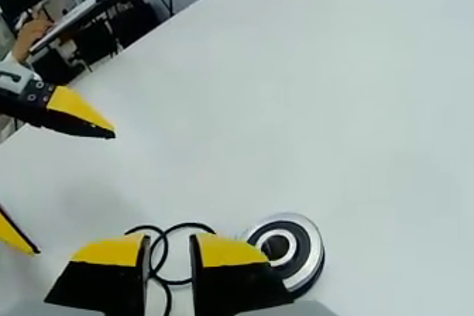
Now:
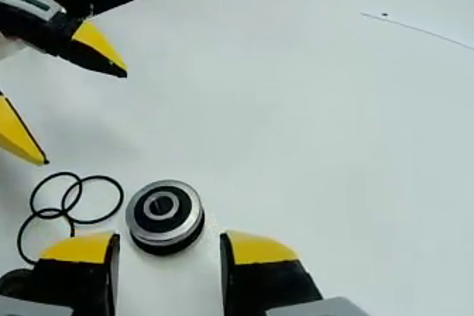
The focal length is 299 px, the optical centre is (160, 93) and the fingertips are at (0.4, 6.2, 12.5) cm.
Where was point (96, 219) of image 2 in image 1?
[182, 280]
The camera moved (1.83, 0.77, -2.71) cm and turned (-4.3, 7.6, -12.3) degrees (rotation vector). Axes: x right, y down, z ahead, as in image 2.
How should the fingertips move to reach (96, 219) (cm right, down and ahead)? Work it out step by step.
Same point in image 1: (182, 280)
Lens distortion: too large to triangulate
Depth by eye ≈ 17.1 cm
Right of the camera ≈ -4.0 cm
Down from the camera ≈ 7.8 cm
From the fingertips = (right, down, depth) - fingertips = (-4.0, 7.8, 17.1) - (0.4, 6.2, 12.5) = (-4.4, 1.6, 4.6) cm
Between the fingers? no
